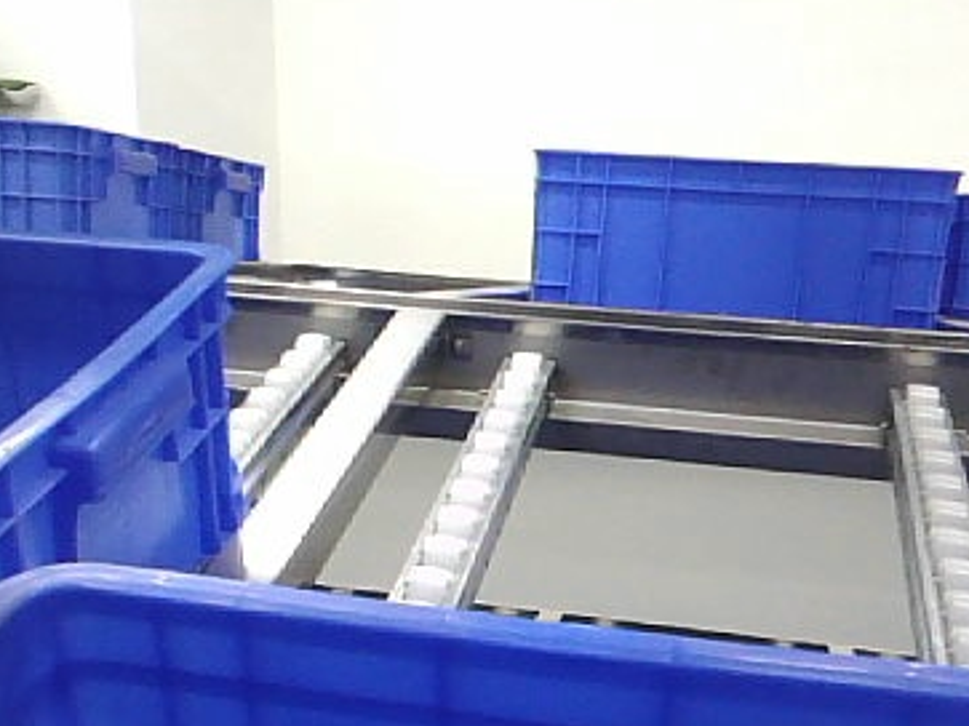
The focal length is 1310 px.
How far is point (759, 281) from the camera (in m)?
1.400
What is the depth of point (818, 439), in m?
1.020
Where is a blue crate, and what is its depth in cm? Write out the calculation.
Location: (746, 238)
Edges: (538, 229), (945, 250)
Span in the image = √((945 - 538)² + (250 - 229)²) = 408 px
Physical span ≈ 42.4 cm
Distance = focal length · physical span / span in the image = 1310 · 42.4 / 408 = 136.1 cm
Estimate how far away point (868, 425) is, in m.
1.038
